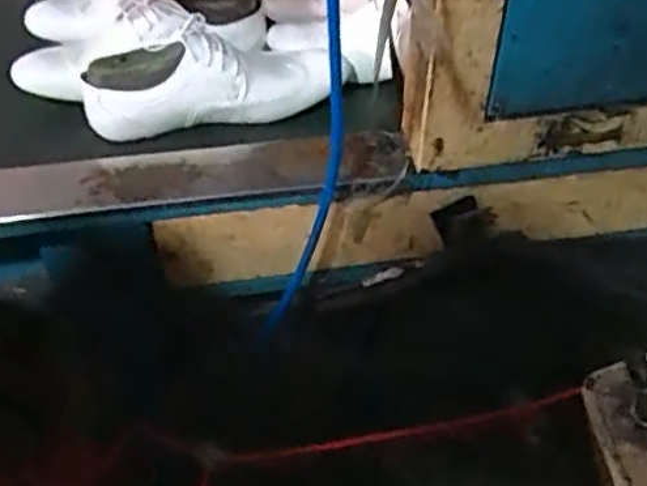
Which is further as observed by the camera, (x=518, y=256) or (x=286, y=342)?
(x=286, y=342)

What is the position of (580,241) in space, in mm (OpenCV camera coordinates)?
(312, -2, 961)

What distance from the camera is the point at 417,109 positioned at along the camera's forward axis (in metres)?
0.805

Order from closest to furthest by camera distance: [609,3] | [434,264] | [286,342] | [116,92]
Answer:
[609,3] < [116,92] < [434,264] < [286,342]

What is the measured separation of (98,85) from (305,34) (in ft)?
0.827

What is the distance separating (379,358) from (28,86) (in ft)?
1.752

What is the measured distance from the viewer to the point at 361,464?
4.113ft

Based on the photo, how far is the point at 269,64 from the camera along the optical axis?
92.0 centimetres

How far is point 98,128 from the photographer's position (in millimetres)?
880

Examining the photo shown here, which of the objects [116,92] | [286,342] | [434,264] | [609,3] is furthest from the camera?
[286,342]

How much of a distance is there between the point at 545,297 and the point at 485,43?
1.144ft

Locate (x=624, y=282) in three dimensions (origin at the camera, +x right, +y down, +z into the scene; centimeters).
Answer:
(37.2, 4.9, 97.7)

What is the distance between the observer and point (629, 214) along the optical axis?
960 mm

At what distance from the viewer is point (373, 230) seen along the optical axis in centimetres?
88.4

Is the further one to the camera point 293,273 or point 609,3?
point 293,273

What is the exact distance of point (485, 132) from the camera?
807mm

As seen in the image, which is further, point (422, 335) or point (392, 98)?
point (422, 335)

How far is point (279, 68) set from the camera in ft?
3.003

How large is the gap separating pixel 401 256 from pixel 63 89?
0.412 metres

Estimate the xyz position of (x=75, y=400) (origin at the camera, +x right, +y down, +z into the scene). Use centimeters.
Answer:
(-32.9, 20.9, 106.9)

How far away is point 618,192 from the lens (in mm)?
931

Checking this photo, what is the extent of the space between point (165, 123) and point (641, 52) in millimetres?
503

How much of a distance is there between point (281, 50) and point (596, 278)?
1.555 feet
